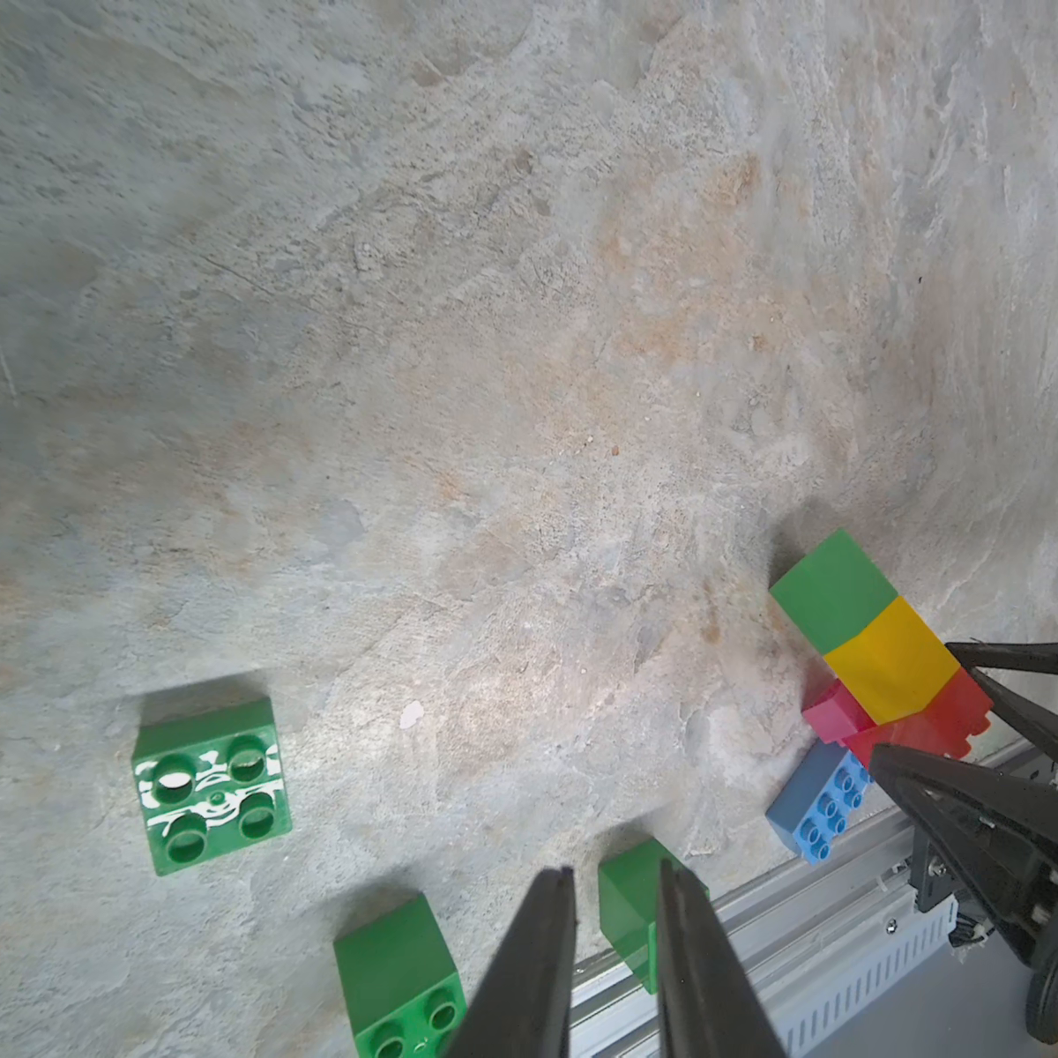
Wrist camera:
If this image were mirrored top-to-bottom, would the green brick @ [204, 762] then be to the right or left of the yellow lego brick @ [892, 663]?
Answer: Left.
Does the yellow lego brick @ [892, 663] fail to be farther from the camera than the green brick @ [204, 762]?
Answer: No.
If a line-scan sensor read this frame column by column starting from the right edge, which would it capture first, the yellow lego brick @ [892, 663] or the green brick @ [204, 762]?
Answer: The yellow lego brick.
